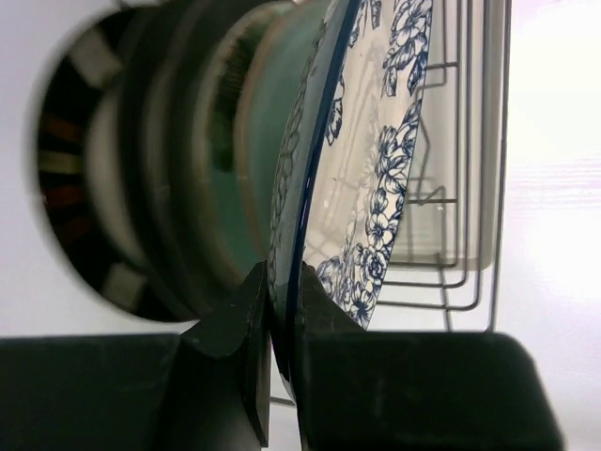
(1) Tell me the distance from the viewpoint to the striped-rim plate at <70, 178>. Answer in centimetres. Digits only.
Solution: 20.5
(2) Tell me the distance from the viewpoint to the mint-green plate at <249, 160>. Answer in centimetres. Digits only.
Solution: 19.3
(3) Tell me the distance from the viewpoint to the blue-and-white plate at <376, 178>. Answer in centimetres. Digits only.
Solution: 22.5
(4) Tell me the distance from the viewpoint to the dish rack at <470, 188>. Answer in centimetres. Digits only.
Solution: 31.0
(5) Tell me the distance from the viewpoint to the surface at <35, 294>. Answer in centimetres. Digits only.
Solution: 34.7
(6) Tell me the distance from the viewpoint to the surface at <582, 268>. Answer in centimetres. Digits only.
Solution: 33.9
